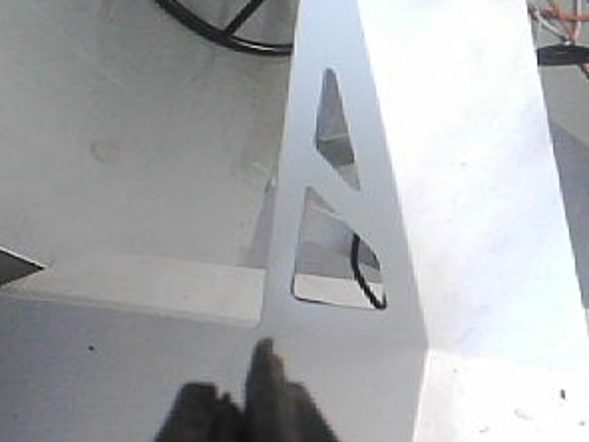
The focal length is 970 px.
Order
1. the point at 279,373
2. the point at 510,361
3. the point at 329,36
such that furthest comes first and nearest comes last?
the point at 510,361 → the point at 329,36 → the point at 279,373

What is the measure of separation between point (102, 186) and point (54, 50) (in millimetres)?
173

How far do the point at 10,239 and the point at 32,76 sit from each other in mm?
202

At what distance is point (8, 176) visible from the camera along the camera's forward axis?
1100mm

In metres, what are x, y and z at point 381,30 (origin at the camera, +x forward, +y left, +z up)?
(0.412, -0.036, 0.080)

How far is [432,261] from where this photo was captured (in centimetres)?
46.7

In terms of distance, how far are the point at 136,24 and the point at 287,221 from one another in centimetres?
81.0

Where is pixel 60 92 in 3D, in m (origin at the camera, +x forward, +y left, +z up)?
(1.165, 0.281, 0.154)

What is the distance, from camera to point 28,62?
1.147m

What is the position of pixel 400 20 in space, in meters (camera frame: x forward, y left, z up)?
(0.417, -0.045, 0.085)

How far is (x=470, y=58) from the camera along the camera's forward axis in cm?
44.2

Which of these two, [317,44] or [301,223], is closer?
[317,44]

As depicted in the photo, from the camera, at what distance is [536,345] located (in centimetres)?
51.7

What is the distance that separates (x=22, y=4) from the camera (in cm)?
115.9

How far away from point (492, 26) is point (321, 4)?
0.266 ft

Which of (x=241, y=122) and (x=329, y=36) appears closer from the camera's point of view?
(x=329, y=36)

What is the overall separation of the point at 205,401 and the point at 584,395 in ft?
1.470

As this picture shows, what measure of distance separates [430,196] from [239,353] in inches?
6.98

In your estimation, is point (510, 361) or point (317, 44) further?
point (510, 361)

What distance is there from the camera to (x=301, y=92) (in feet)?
1.498

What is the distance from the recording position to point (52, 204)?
1129mm

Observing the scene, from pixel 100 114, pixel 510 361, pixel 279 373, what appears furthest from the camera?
pixel 100 114

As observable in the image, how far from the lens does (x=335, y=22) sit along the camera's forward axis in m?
0.418
